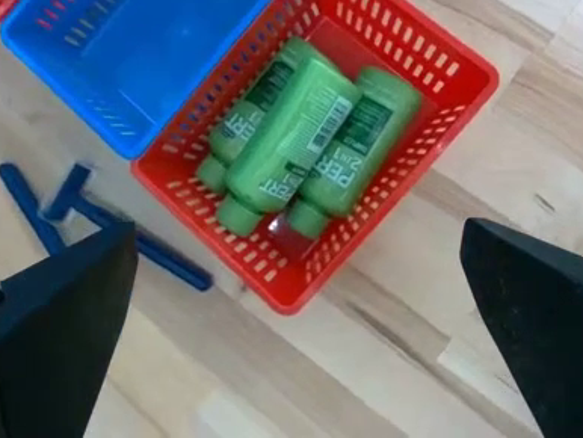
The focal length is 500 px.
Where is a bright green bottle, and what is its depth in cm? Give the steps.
Position in the image: (231, 133)
Endpoints: (200, 179), (314, 49)
Span in pixels = √((314 − 200)² + (179 − 49)²) = 173 px
Actual span ≈ 9.6 cm
Depth = focal length × actual span / span in pixels = 500 × 9.6 / 173 = 27.7 cm
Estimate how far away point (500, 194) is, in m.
0.273
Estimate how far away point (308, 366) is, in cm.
28.5
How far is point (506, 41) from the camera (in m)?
0.278
